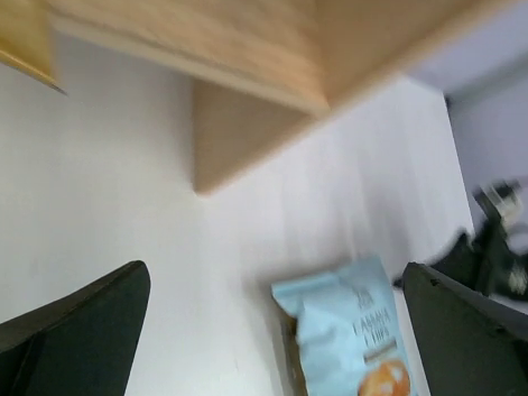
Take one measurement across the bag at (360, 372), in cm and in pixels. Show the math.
True size ≈ 13.7 cm
Opposite edges: (295, 389), (407, 361)
Size in the image = sqrt((407 - 295)^2 + (389 - 361)^2) = 115 px
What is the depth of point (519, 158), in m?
0.88
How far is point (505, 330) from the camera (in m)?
0.09
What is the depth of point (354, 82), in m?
0.31
